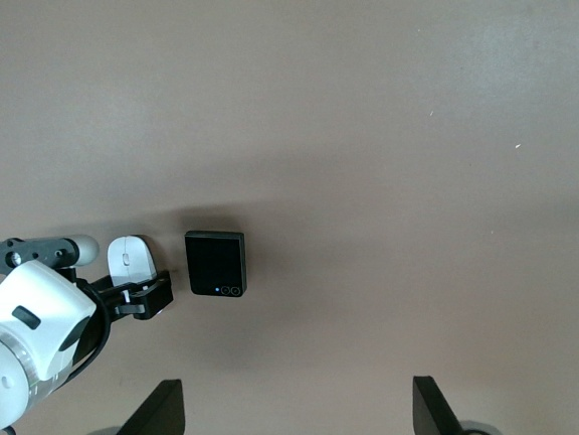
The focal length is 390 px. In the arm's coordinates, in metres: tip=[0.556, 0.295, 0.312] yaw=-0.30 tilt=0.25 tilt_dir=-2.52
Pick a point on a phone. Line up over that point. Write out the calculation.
Phone: at (213, 262)
Going straight down, the gripper lands at: (352, 212)
Gap right in the picture ≈ -0.172 m
Gap up in the picture ≈ -0.064 m
Picture right, in the arm's axes = (cos(yaw), sin(yaw)) = (cos(-0.30), sin(-0.30)) = (0.955, -0.296)
Picture up, in the arm's axes = (-sin(yaw), cos(yaw)) = (0.296, 0.955)
Move = gap right × picture right + gap up × picture up = -0.172 × (0.955, -0.296) + (-0.064) × (0.296, 0.955) = (-0.183, -0.010) m
New position = tip + move = (0.556, 0.295) + (-0.183, -0.010) = (0.373, 0.285) m
Distance to move = √((-0.183)² + (-0.010)²) = 0.183 m
Lined up before moving (within 0.02 m)? 0.183 ≥ 0.02, so no
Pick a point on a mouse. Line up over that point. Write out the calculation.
Mouse: at (129, 257)
Going straight down, the gripper lands at: (352, 212)
Gap right in the picture ≈ -0.281 m
Gap up in the picture ≈ -0.059 m
Picture right, in the arm's axes = (cos(yaw), sin(yaw)) = (cos(-0.30), sin(-0.30)) = (0.955, -0.296)
Picture up, in the arm's axes = (-sin(yaw), cos(yaw)) = (0.296, 0.955)
Move = gap right × picture right + gap up × picture up = -0.281 × (0.955, -0.296) + (-0.059) × (0.296, 0.955) = (-0.286, 0.027) m
New position = tip + move = (0.556, 0.295) + (-0.286, 0.027) = (0.270, 0.322) m
Distance to move = √((-0.286)² + 0.027²) = 0.287 m
Lined up before moving (within 0.02 m)? 0.287 ≥ 0.02, so no
